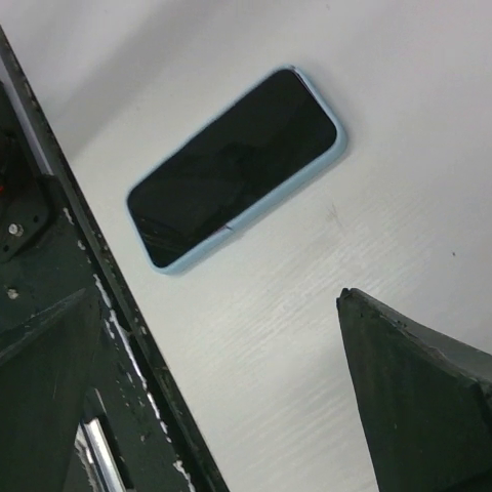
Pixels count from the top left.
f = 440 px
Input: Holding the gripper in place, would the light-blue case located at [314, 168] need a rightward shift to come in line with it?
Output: Nope
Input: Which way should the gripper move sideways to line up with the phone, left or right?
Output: Right
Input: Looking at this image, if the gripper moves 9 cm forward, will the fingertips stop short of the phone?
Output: Yep
